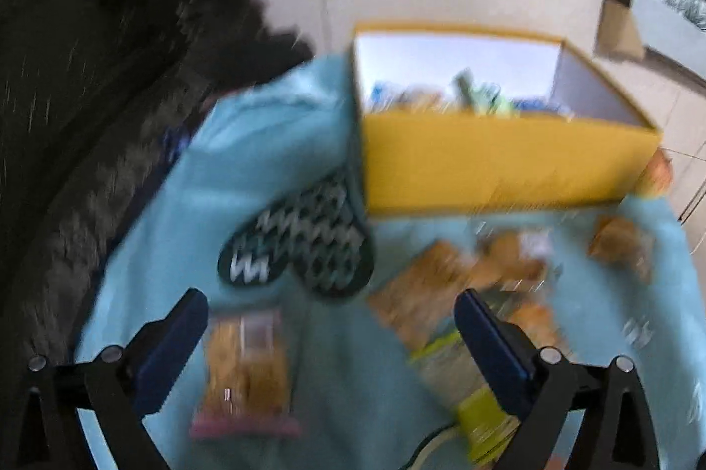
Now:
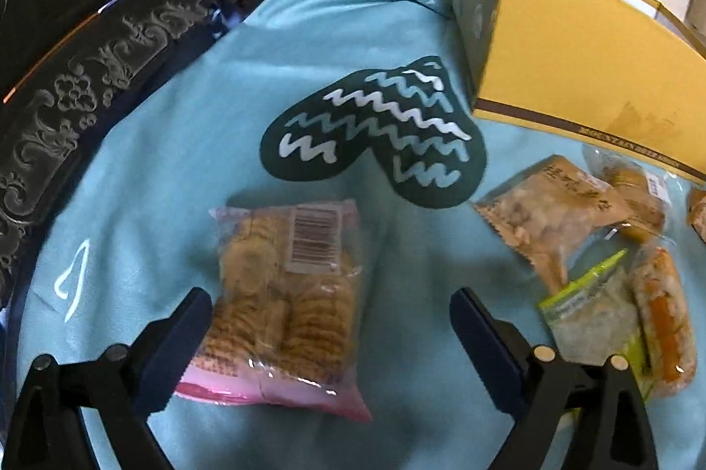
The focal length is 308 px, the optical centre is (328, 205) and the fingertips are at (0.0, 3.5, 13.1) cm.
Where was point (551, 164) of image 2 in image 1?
[430, 251]
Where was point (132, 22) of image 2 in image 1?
[106, 170]
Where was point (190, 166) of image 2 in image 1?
[171, 285]
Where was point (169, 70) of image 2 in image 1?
[139, 204]
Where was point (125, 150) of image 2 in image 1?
[123, 279]
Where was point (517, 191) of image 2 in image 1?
[393, 283]
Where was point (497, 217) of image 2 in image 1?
[378, 306]
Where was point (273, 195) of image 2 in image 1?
[229, 306]
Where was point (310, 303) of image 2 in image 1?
[257, 374]
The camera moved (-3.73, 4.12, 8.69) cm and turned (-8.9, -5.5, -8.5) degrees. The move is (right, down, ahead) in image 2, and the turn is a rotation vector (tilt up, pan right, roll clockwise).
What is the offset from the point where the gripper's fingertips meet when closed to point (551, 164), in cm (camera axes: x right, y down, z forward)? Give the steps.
Match in image 1: (430, 251)
Lens distortion: too large to triangulate
Depth: about 15.6 cm
Right of the camera: about 14.1 cm
Down from the camera: about -2.6 cm
Offset = (right, down, depth) - fingertips = (14.1, -2.6, 15.6) - (0.0, 3.5, 13.1) = (14.1, -6.1, 2.5) cm
Between the fingers? no
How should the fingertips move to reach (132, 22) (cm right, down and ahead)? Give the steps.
Match in image 1: (106, 170)
Lens distortion: too large to triangulate
Depth: about 17.7 cm
Right of the camera: about -15.8 cm
Down from the camera: about -14.7 cm
Offset = (right, down, depth) - fingertips = (-15.8, -14.7, 17.7) - (0.0, 3.5, 13.1) = (-15.8, -18.2, 4.6) cm
Between the fingers? no
